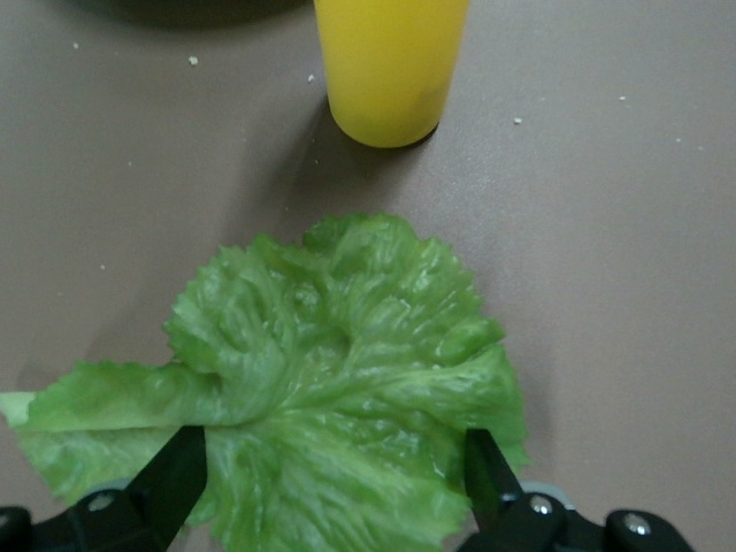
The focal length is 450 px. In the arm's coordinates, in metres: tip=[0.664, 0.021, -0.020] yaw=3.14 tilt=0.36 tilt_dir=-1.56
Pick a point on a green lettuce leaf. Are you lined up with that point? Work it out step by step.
Green lettuce leaf: at (334, 367)
Where the gripper would land: (341, 439)
Gap right in the image ≈ 0.000 m
Gap up in the image ≈ 0.025 m
Image right, in the arm's axes = (cos(yaw), sin(yaw)) = (cos(3.14), sin(3.14)) = (-1.000, 0.002)
Image up, in the arm's axes = (-sin(yaw), cos(yaw)) = (-0.002, -1.000)
Move = gap right × image right + gap up × image up = 0.000 × (-1.000, 0.002) + 0.025 × (-0.002, -1.000) = (0.000, -0.025) m
Goal = tip + move = (0.664, 0.021) + (0.000, -0.025) = (0.664, -0.004) m
Distance to move = √(0.000² + (-0.025)²) = 0.025 m
Lined up (within 0.02 m)? 0.025 ≥ 0.02, so no
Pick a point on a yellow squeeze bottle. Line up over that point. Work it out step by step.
Yellow squeeze bottle: at (392, 68)
Where the gripper would land: (341, 439)
Gap right in the image ≈ 0.020 m
Gap up in the image ≈ 0.114 m
Image right, in the arm's axes = (cos(yaw), sin(yaw)) = (cos(3.14), sin(3.14)) = (-1.000, 0.002)
Image up, in the arm's axes = (-sin(yaw), cos(yaw)) = (-0.002, -1.000)
Move = gap right × image right + gap up × image up = 0.020 × (-1.000, 0.002) + 0.114 × (-0.002, -1.000) = (-0.020, -0.114) m
Goal = tip + move = (0.664, 0.021) + (-0.020, -0.114) = (0.644, -0.093) m
Distance to move = √((-0.020)² + (-0.114)²) = 0.116 m
Lined up already (within 0.02 m)? 0.116 ≥ 0.02, so no
